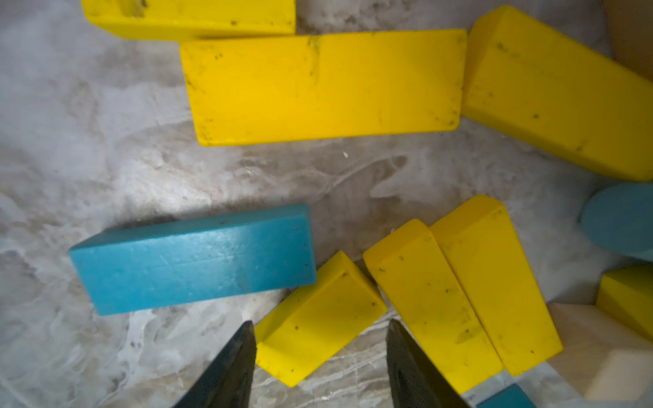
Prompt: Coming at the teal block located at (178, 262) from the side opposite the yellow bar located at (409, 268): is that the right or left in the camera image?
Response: left

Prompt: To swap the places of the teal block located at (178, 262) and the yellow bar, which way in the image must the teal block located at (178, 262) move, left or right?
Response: right

